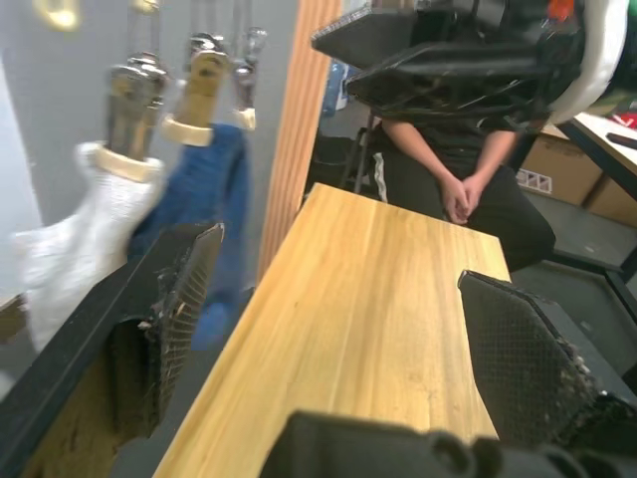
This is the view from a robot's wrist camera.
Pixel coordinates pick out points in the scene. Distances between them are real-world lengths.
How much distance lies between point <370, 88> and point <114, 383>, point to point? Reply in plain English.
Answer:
The 3D distance between point <370, 88> and point <114, 383> comes to 12.8 centimeters.
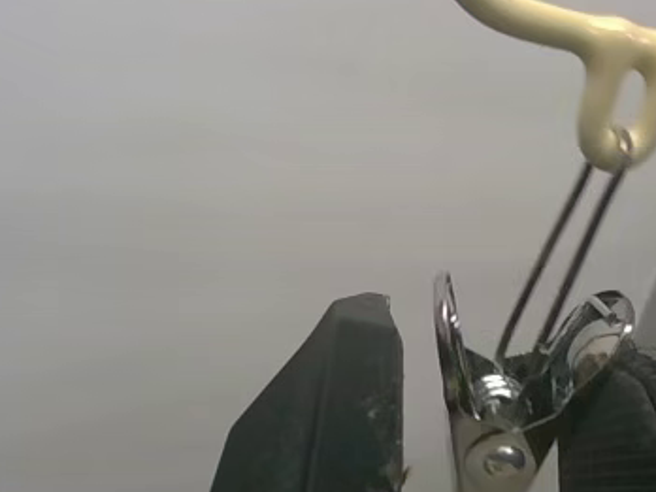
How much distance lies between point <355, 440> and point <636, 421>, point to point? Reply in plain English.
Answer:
The 3D distance between point <355, 440> and point <636, 421> comes to 3.0 centimeters.
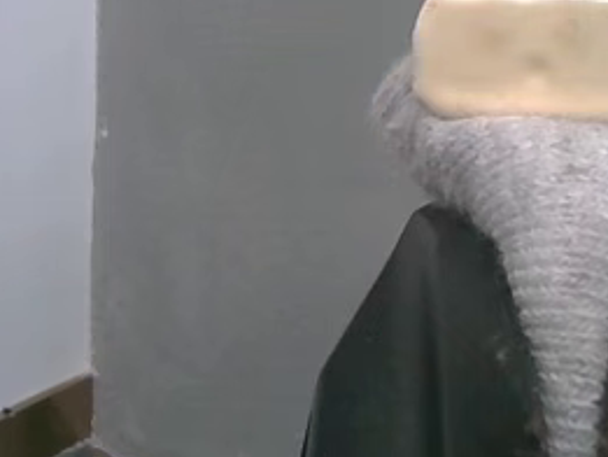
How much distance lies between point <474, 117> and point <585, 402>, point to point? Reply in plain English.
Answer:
The 3D distance between point <474, 117> and point <585, 402> comes to 2.7 centimeters.
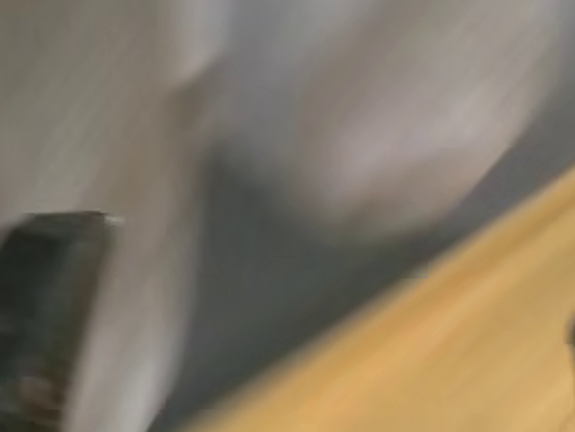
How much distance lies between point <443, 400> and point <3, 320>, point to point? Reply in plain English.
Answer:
The 3D distance between point <443, 400> and point <3, 320> comes to 22.1 centimeters.
